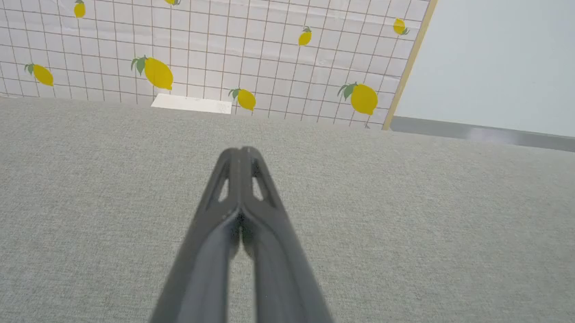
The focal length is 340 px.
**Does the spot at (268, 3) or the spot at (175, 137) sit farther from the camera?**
The spot at (268, 3).

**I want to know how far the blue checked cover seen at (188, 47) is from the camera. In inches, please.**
This photo doesn't show any blue checked cover.

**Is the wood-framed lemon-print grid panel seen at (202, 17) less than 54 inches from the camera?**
Yes.

